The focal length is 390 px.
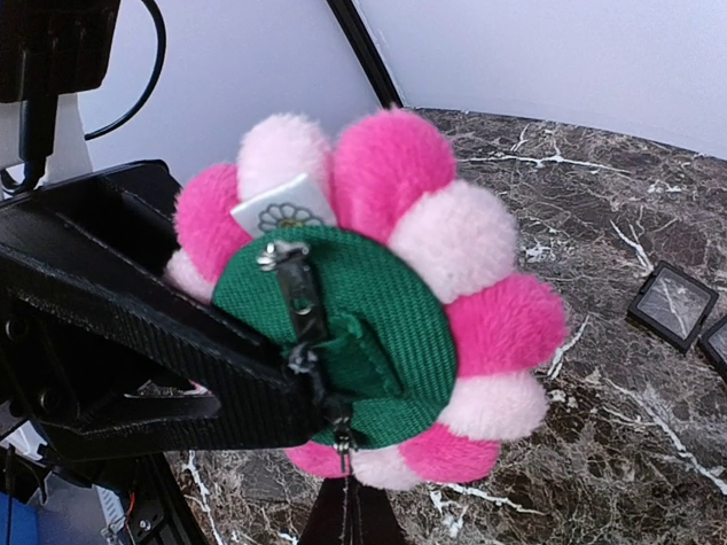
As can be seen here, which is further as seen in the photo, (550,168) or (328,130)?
(328,130)

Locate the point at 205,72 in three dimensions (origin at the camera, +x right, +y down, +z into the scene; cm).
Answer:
(-24.1, -30.8, 51.8)

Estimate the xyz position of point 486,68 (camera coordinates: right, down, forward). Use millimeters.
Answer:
(195, -319, 539)

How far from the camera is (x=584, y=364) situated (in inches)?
11.63

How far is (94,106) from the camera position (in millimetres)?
424

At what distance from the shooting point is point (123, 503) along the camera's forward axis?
0.385m

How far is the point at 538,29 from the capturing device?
0.424 m

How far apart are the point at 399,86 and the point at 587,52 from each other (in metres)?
0.396

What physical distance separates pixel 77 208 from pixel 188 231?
5.3 cm

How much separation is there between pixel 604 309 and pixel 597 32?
1.121 ft

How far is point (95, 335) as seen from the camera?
77 mm

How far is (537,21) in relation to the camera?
0.417 meters

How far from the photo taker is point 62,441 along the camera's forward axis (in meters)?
0.073

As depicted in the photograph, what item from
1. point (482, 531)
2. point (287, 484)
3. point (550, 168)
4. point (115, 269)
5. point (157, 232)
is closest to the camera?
point (115, 269)

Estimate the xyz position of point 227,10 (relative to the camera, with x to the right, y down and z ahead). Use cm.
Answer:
(-21.3, -41.6, 50.2)

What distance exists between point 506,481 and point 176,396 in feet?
0.928

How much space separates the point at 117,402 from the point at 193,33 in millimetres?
598

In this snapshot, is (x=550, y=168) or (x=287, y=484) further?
(x=550, y=168)

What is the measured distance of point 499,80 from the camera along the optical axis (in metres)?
0.538

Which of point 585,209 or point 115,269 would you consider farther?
point 585,209

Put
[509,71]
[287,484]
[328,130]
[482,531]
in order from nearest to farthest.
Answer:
[482,531]
[287,484]
[509,71]
[328,130]

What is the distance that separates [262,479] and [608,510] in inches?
12.57

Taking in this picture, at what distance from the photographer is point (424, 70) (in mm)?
637
